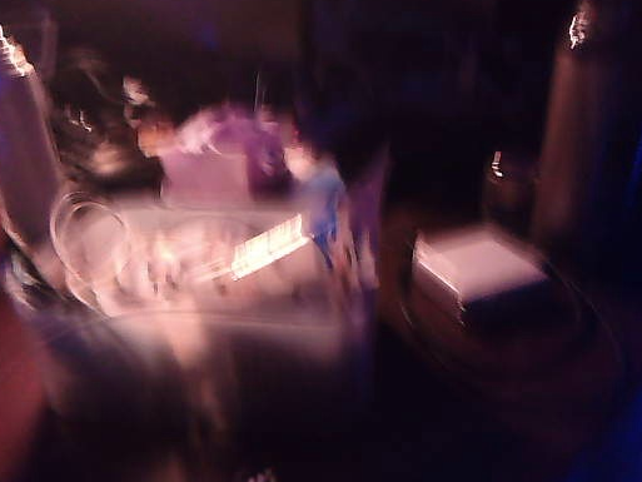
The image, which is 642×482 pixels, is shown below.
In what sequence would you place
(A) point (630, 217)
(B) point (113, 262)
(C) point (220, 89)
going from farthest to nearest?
(C) point (220, 89)
(A) point (630, 217)
(B) point (113, 262)

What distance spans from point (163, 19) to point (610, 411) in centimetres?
82.3

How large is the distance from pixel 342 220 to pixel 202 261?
0.117m

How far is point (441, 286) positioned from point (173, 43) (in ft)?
2.182

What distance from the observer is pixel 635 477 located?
92.8 cm

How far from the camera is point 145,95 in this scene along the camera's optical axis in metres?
0.939

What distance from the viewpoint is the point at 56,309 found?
1.059ft

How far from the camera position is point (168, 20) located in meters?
0.890

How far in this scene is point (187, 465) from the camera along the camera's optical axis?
0.320 metres

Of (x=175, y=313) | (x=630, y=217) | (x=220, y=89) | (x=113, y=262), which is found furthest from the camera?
(x=220, y=89)

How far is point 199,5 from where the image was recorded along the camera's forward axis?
840mm

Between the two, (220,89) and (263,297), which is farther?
(220,89)

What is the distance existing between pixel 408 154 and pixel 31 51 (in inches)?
28.79

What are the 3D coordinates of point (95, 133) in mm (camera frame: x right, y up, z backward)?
(-326, 156, -825)

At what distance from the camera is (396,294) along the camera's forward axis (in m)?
0.465

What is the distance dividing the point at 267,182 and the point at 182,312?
0.325 m

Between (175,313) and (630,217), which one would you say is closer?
(175,313)

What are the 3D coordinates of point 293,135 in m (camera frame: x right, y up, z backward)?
(-0.037, 0.141, -0.769)

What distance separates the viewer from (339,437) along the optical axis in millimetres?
334

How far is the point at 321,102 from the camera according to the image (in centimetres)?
92.5

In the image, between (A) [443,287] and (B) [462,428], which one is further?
(A) [443,287]

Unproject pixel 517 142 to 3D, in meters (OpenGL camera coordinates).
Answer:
(0.267, 0.134, -0.786)
